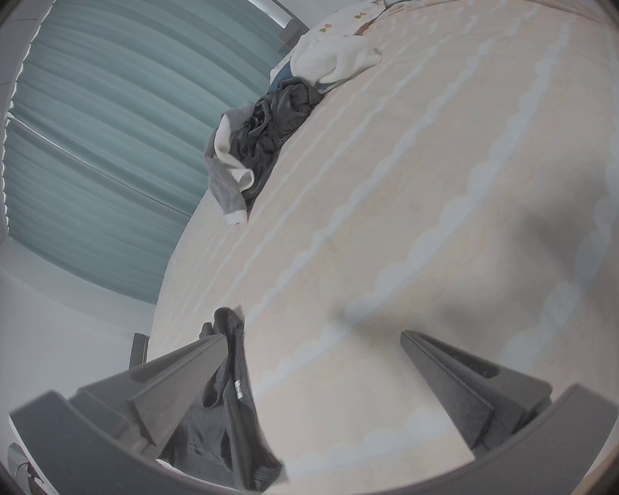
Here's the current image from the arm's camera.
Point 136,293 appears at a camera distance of 1.90 m.
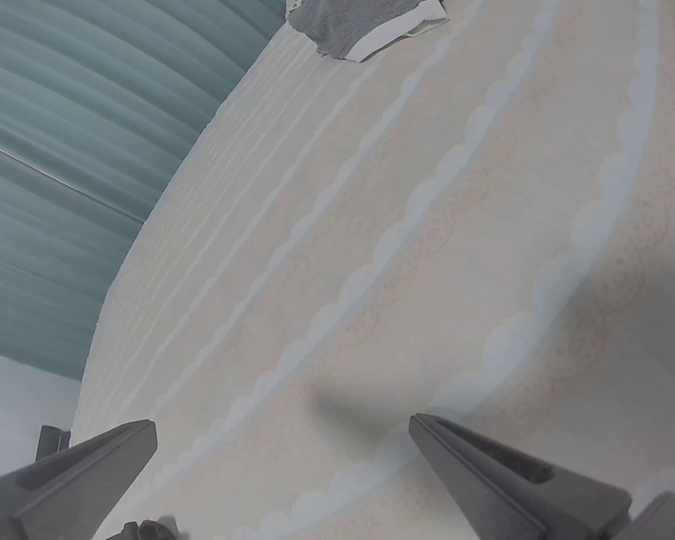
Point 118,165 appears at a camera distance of 1.09 m.
